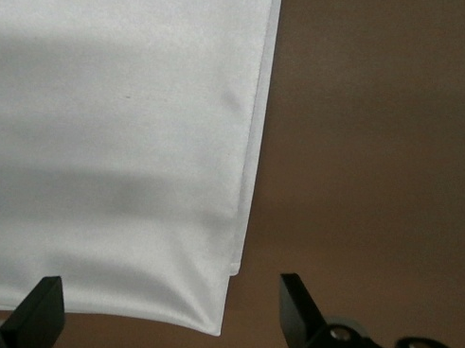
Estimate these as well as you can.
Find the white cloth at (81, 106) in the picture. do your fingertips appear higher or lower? lower
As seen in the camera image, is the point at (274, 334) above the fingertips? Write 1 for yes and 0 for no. 0
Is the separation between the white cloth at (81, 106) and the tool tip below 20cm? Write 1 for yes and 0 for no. 1
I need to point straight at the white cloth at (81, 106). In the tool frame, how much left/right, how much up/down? 6.1cm left / 7.6cm up
